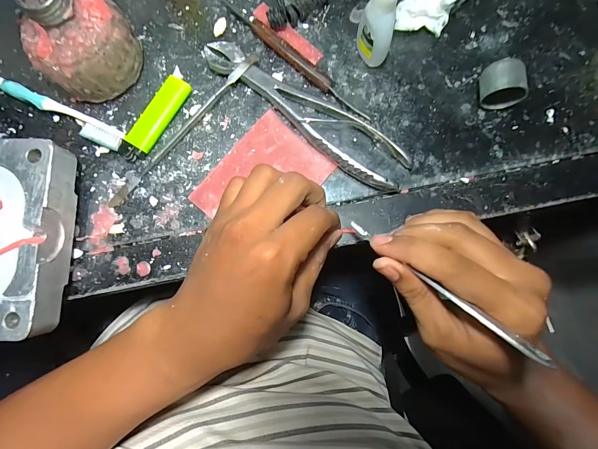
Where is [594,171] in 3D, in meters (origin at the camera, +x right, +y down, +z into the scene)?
(0.241, -0.043, 0.249)

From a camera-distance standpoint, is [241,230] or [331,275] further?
[331,275]

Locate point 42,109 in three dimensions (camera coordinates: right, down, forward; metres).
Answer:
(-0.212, -0.095, 0.252)

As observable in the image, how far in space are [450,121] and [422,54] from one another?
6.5cm

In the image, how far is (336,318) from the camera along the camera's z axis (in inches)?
14.35

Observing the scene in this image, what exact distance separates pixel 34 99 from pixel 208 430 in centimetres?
29.4

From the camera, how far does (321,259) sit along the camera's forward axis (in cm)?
22.2

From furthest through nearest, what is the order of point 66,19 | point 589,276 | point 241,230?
point 589,276 > point 66,19 > point 241,230

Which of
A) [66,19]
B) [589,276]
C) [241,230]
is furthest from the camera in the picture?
[589,276]

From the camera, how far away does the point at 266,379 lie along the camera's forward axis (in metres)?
0.26

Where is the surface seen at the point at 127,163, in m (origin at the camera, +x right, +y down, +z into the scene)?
(-0.142, -0.050, 0.254)

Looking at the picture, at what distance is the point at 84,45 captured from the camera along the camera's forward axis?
8.60 inches

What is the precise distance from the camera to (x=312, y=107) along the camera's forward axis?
0.848ft

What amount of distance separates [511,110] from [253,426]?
0.32 meters

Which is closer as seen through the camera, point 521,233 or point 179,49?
point 179,49

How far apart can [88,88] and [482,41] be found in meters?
0.33

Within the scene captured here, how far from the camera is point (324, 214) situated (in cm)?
19.6

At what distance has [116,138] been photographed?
24.8 centimetres

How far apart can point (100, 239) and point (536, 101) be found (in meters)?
0.38

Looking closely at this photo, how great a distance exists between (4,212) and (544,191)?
40.2 centimetres

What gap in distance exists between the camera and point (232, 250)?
0.17 meters

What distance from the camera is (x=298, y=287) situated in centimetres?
20.5

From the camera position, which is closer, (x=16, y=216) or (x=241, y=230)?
(x=241, y=230)
